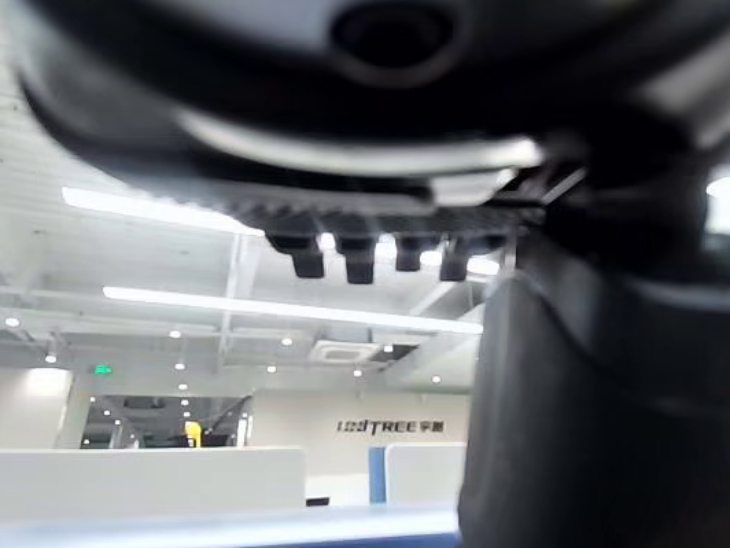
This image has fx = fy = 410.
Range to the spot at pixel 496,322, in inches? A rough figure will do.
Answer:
Approximately 2 inches.
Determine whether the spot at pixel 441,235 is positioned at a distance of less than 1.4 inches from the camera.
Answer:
Nope.
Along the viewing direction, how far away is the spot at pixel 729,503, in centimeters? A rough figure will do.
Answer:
4 centimeters or so.
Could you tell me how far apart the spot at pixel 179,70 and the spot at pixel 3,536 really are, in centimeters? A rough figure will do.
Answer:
~10 centimeters
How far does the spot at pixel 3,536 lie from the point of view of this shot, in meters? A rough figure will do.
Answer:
Depth: 0.08 meters.
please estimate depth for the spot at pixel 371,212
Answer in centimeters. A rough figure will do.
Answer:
Depth: 7 centimeters.
